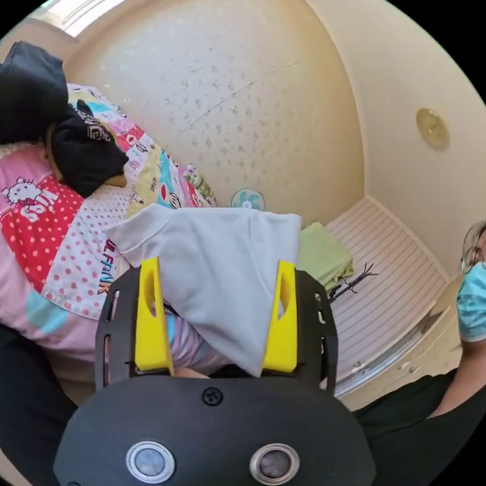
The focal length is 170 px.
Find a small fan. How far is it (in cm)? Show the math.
Position in the image: (246, 199)
Edges: (233, 196), (264, 200)
Size in pixels = sqrt((264 - 233)^2 + (200 - 196)^2) = 31 px
Physical size ≈ 33.8 cm
Depth = focal length * physical size / size in pixels = 170 * 33.8 / 31 = 185.4 cm
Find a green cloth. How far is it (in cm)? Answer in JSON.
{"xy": [323, 256], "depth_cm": 228.5}
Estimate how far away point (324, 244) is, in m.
2.360
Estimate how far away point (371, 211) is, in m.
2.341
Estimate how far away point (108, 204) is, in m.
0.389
